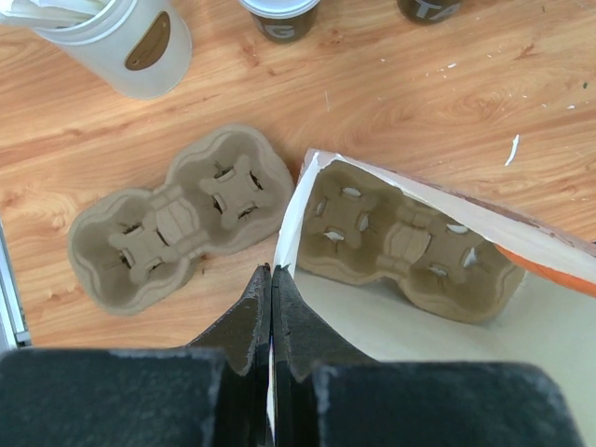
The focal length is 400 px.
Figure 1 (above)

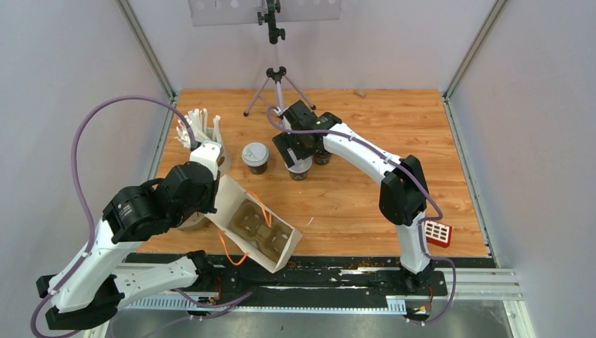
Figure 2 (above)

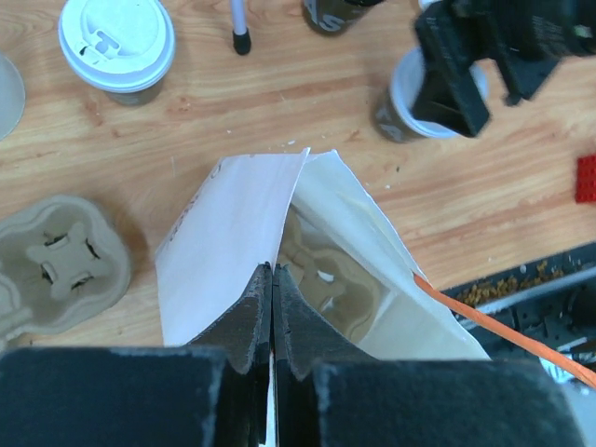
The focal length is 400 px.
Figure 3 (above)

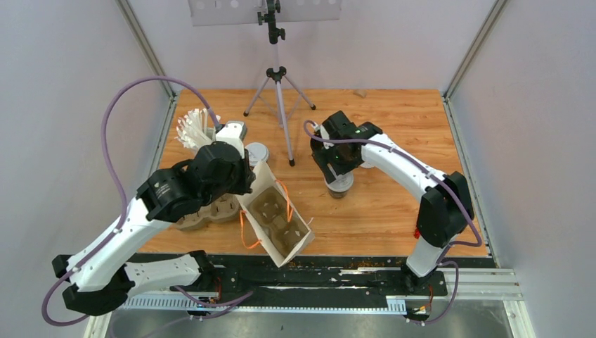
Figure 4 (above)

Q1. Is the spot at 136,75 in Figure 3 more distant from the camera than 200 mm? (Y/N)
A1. Y

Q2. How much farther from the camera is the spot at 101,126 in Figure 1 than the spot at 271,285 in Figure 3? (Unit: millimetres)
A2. 309 mm

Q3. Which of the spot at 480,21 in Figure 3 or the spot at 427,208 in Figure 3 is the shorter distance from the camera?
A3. the spot at 480,21 in Figure 3

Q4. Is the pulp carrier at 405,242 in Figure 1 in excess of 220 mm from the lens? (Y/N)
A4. Y

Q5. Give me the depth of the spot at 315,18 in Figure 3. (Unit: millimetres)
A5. 435 mm

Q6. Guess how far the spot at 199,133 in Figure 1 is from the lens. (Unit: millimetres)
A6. 428 mm

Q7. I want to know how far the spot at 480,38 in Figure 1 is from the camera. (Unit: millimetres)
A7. 421 mm

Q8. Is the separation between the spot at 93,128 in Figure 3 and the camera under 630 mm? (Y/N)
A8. Y

